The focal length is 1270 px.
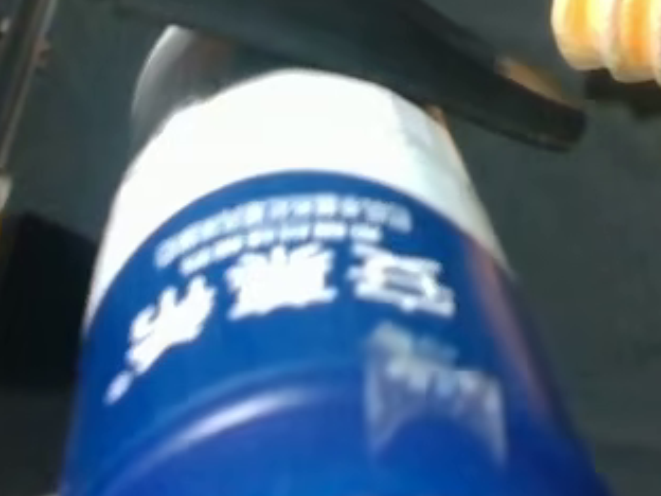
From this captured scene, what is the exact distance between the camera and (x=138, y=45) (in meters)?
0.518

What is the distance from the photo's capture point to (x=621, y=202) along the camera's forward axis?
1.369ft

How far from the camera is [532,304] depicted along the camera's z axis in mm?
427

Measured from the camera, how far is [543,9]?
44.1 cm

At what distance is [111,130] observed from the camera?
518 mm

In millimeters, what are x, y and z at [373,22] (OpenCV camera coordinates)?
(6, -31, 175)

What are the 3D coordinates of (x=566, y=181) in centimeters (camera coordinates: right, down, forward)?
(8.0, -2.3, 42.7)

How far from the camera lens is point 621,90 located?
0.423 metres

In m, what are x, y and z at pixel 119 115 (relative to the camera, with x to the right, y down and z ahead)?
(-0.083, -0.053, 0.517)

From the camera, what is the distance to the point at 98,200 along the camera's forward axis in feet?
1.692

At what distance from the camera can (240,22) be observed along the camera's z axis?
0.171m

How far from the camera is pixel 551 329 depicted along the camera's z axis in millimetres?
423
